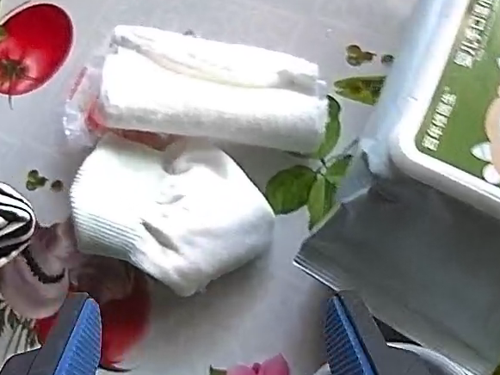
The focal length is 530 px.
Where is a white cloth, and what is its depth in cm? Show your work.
Location: (178, 213)
Endpoints: (80, 168), (265, 251)
Size in the image = √((265 - 80)² + (251 - 168)²) = 203 px
Real size ≈ 9.0 cm
Depth = focal length × real size / size in the image = 530 × 9.0 / 203 = 23.5 cm
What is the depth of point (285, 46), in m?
0.27
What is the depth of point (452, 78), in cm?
17.8
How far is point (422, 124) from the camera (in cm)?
17.5
